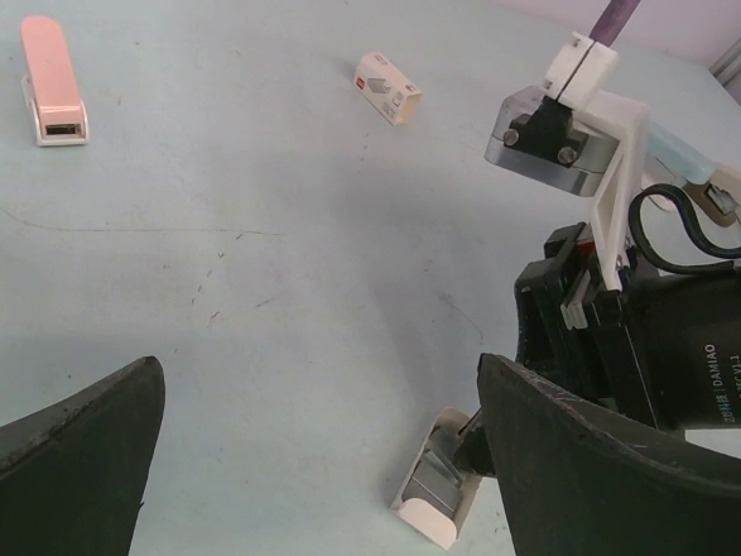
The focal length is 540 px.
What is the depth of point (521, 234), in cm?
41.5
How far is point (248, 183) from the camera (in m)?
0.347
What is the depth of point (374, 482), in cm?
26.6
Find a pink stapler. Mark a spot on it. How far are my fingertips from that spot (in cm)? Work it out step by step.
Where the fingertips would meet: pixel (320, 370), depth ≈ 14.9 cm
Pink stapler: pixel (49, 85), depth ≈ 29.0 cm
Ahead = object depth − fingertip depth = 29.0 − 14.9 = 14.1 cm
Right of the fingertips ≈ -14.8 cm
Down from the fingertips ≈ -13.7 cm
Straight-line distance = √(ahead² + right² + down²) = √(14.1² + (-14.8)² + (-13.7)²) = 24.6 cm
